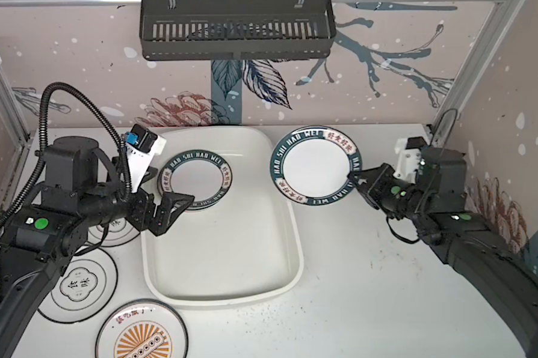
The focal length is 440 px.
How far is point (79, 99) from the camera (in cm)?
59.5
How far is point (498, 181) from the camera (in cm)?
101.9
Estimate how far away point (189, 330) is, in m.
0.870
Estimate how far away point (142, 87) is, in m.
1.172
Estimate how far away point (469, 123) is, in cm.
117.2
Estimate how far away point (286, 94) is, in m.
1.198
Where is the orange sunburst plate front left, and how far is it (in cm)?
(141, 346), 85.2 cm
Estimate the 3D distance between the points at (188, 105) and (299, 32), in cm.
39.3
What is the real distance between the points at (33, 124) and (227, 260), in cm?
70.1
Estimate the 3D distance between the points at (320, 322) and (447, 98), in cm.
72.6
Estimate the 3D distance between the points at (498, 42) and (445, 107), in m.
0.234
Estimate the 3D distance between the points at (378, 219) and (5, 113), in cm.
100.8
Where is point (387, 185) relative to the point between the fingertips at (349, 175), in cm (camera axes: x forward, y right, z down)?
-10.5, 3.3, 1.7
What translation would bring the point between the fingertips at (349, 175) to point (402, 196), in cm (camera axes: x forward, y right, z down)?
-13.3, 4.5, 3.3
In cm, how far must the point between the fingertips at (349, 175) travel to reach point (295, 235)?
16.7
